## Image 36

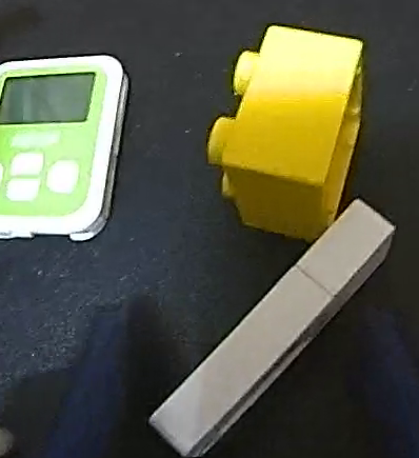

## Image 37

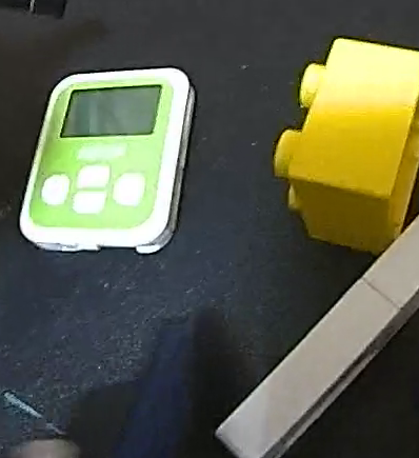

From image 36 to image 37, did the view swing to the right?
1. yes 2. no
2. no
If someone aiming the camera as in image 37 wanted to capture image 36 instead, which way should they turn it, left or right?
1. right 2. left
1. right
